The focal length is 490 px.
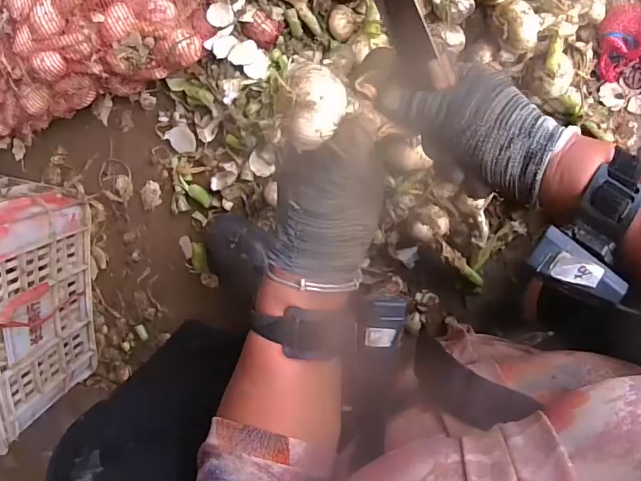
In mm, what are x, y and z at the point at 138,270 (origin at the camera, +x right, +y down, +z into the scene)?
(-300, 50, 765)

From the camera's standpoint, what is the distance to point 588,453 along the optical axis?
192mm

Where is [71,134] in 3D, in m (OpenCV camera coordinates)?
(-0.435, -0.171, 0.752)

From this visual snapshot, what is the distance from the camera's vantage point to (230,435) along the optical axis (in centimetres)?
31.7

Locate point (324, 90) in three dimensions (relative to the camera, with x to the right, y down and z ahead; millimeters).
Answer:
(1, -90, 286)

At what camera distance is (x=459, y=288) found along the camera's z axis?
2.182 ft

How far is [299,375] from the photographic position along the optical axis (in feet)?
1.098

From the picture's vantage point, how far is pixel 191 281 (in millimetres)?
753

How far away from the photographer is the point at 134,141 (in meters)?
0.721

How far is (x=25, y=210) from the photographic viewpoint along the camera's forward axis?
61.9 cm

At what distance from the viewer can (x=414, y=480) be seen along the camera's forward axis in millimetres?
224

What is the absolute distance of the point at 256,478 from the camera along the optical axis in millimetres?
302
